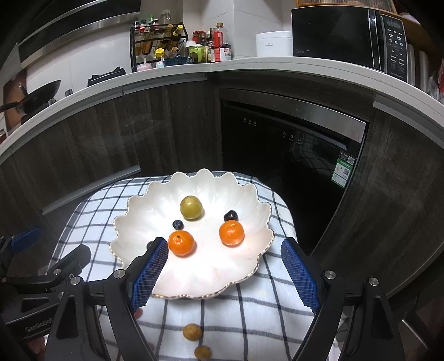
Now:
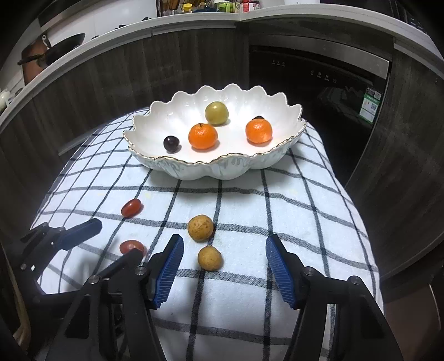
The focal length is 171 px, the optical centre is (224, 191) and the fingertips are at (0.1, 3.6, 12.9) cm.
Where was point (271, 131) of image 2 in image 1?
[243, 232]
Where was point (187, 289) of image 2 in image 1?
out of view
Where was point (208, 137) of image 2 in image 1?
[186, 245]
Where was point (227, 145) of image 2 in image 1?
[204, 248]
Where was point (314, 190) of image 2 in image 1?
[280, 288]
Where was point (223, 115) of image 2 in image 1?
[197, 210]
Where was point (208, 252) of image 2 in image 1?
[201, 351]
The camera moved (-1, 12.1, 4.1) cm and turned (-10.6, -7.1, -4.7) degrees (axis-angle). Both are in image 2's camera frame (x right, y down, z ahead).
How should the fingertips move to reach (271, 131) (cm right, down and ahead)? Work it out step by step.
Match in image 1: (243, 232)
Lens distortion: too large to triangulate
Depth by eye ≈ 25.6 cm
Right of the camera ≈ 7.7 cm
Down from the camera ≈ -9.7 cm
Offset = (right, down, depth) - fingertips = (7.7, -9.7, 25.6) - (0.1, 3.6, 12.9) = (7.6, -13.3, 12.7) cm
Between the fingers? no
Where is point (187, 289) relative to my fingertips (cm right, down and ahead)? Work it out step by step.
Match in image 1: out of view, so can't triangulate
Depth by eye ≈ 13.8 cm
Right of the camera ≈ -3.4 cm
Down from the camera ≈ 9.1 cm
Offset = (right, down, depth) - fingertips = (-3.4, 9.1, 13.8) - (0.1, 3.6, 12.9) = (-3.5, 5.5, 0.9) cm
Between the fingers? no
